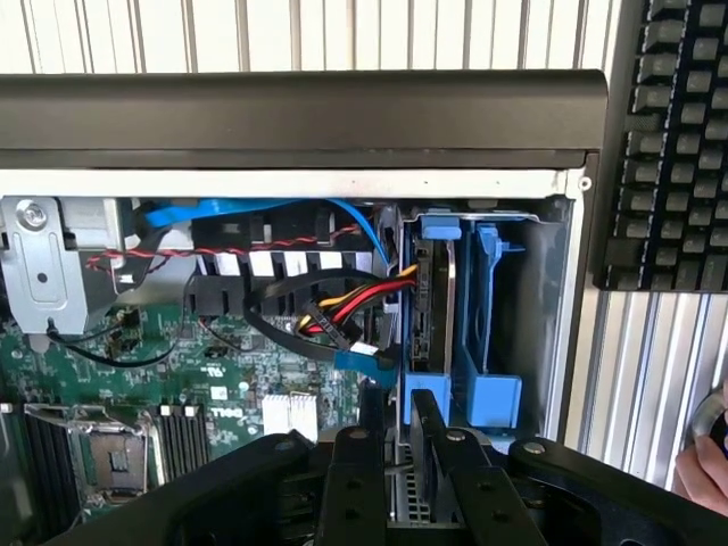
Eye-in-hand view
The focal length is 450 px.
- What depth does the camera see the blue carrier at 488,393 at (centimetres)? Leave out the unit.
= 21.2
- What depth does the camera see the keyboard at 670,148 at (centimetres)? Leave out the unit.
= 30.0
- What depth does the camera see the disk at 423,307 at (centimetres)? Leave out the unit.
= 19.8
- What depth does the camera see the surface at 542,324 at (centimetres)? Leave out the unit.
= 22.0
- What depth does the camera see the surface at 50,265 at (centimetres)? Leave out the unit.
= 26.6
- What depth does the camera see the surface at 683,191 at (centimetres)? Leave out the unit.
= 30.6
